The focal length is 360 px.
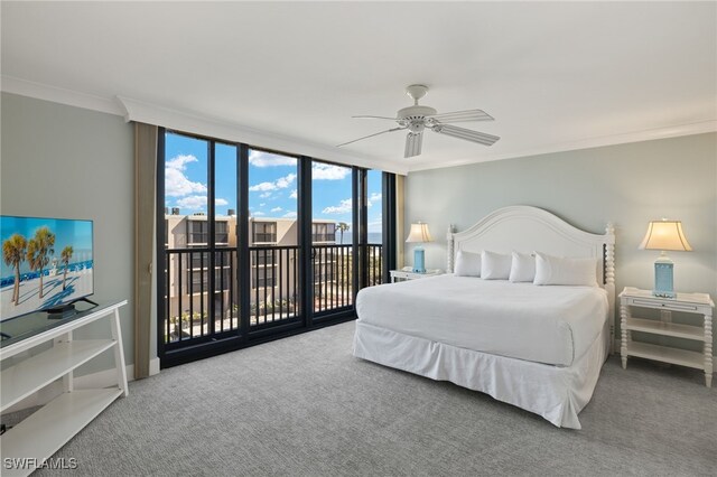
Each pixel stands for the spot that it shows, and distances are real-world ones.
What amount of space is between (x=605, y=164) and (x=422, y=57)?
302 cm

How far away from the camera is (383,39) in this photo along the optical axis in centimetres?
208

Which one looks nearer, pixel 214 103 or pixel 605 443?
pixel 605 443

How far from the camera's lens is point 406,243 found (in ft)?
19.9

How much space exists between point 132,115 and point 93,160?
50cm

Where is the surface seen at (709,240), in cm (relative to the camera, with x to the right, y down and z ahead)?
(345, 2, 351)

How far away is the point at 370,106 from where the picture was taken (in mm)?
3166

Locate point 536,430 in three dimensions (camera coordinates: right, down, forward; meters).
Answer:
(1.16, 1.26, 2.34)

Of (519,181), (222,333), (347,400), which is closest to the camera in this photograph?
(347,400)

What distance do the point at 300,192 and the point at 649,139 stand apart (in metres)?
3.97

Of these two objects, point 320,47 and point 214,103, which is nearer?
point 320,47

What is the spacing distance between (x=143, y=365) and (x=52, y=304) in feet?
3.31

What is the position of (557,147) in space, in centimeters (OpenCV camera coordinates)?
(244, -112, 440)

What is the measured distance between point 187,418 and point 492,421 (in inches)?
83.6

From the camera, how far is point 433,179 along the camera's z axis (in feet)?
18.7

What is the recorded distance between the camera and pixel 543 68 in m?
2.43

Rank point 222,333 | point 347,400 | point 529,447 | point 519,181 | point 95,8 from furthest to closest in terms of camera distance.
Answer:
1. point 519,181
2. point 222,333
3. point 347,400
4. point 529,447
5. point 95,8

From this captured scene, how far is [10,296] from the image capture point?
219 cm

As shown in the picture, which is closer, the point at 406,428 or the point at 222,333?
the point at 406,428

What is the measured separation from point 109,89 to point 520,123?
12.1ft

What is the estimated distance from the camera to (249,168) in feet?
13.7

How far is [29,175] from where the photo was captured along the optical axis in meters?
2.68

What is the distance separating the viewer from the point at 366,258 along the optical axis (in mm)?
5684
